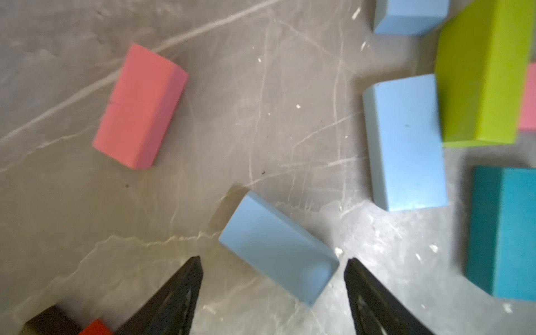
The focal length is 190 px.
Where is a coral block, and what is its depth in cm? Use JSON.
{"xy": [138, 107], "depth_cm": 10.0}
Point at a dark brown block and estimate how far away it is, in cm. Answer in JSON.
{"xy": [52, 321], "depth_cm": 12.0}
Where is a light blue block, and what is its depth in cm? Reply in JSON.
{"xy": [278, 246], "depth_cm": 9.6}
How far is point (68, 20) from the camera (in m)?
0.117
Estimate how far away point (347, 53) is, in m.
0.103
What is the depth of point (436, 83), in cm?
9.7
